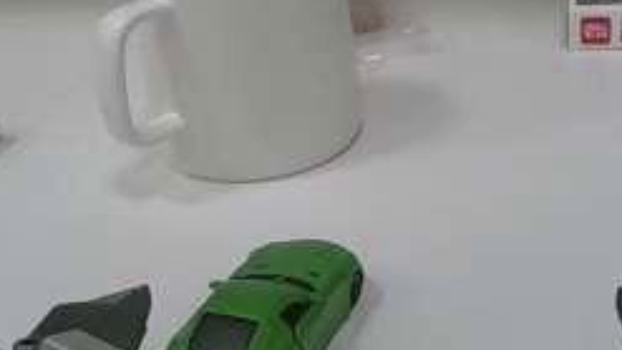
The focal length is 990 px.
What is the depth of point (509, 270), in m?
0.329
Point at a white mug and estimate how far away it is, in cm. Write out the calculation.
Position in the image: (245, 44)
Opposite edges: (99, 35), (351, 26)
Size in the image = sqrt((351 - 99)^2 + (35 - 26)^2) = 252 px
Actual size: about 10.3 cm
Distance from the camera = focal length * actual size / size in the image = 990 * 10.3 / 252 = 40.5 cm
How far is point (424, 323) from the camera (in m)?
0.307
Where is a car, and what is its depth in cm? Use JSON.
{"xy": [265, 316], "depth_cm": 27.6}
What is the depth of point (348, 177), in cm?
40.0
